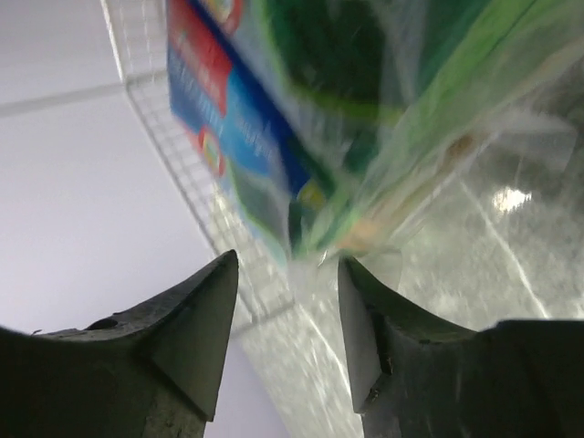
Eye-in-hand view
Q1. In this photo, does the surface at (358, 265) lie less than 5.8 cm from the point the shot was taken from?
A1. No

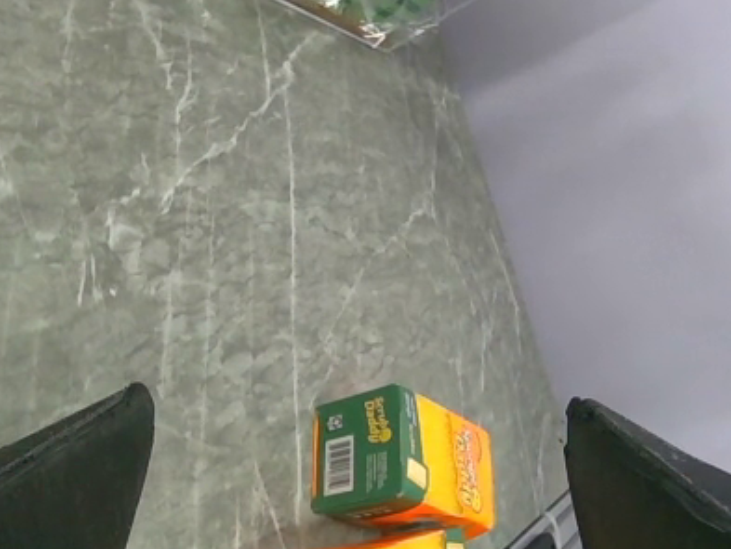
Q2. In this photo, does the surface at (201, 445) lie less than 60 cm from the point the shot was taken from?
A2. Yes

